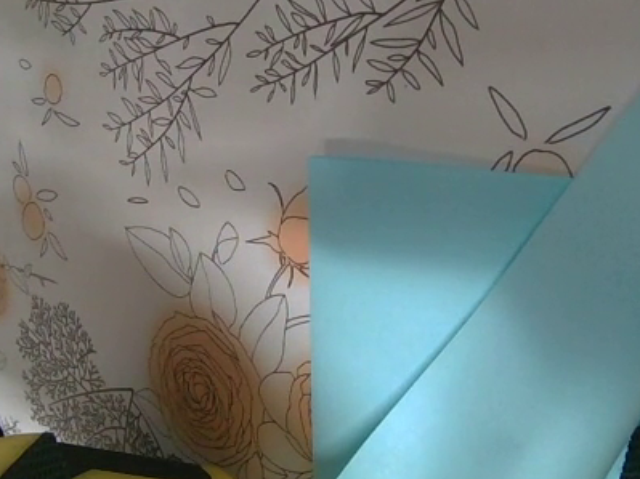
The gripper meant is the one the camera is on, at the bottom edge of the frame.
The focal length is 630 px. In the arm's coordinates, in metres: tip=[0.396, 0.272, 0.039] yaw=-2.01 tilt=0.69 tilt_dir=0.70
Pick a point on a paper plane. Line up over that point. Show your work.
Paper plane: at (465, 317)
Going straight down, the gripper lands at: (415, 409)
Offset right in the picture ≈ 0.008 m
Offset up in the picture ≈ 0.017 m
Picture right, in the arm's axes = (cos(yaw), sin(yaw)) = (cos(-2.01), sin(-2.01)) = (-0.425, -0.905)
Picture up, in the arm's axes = (-sin(yaw), cos(yaw)) = (0.905, -0.425)
Move = offset right * picture right + offset up * picture up = 0.008 * (-0.425, -0.905) + 0.017 * (0.905, -0.425) = (0.012, -0.014) m
New position = tip + move = (0.396, 0.272) + (0.012, -0.014) = (0.408, 0.258) m
Length of the move = sqrt(0.012^2 + (-0.014)^2) = 0.018 m
Already lined up (within 0.02 m)? 0.018 < 0.02, so yes
